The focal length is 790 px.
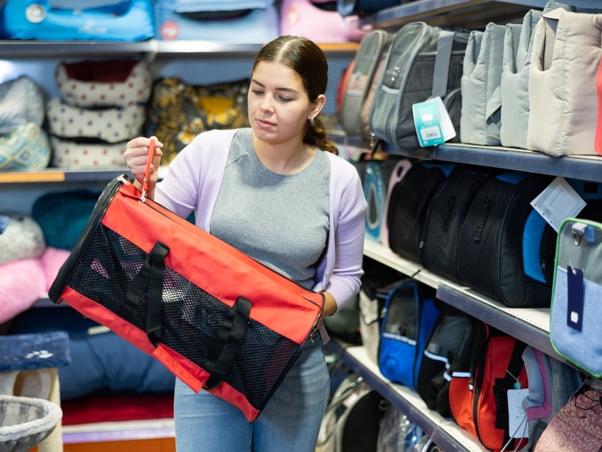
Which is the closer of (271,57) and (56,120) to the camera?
(271,57)

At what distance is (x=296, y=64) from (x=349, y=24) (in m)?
1.93

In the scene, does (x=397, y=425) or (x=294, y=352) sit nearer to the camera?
(x=294, y=352)

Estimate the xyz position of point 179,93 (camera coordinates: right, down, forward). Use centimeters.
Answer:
(-56, -60, 361)

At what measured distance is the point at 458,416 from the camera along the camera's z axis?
2.43 m

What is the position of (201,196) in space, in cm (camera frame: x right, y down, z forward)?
(-24, -7, 195)

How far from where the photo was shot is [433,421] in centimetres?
249

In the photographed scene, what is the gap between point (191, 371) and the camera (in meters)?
1.82

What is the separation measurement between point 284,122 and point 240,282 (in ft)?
1.28

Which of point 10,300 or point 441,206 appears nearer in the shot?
point 441,206

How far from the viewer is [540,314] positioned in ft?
6.92

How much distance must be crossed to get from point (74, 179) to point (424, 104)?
1.63 m

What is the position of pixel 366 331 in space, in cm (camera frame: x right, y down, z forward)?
(26, 41, 313)

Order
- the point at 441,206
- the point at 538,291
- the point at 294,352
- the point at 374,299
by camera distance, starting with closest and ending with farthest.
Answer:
1. the point at 294,352
2. the point at 538,291
3. the point at 441,206
4. the point at 374,299

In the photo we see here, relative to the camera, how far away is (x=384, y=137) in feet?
8.85

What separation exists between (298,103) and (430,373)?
3.72 ft

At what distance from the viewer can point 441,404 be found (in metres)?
2.50

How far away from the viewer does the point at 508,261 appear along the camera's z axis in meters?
2.16

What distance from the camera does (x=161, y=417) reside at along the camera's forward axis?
137 inches

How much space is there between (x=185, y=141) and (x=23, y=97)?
0.72m

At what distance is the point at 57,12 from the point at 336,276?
201 cm

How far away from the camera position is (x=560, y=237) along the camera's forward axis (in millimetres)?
1713

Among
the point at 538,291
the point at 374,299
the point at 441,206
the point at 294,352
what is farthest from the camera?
the point at 374,299
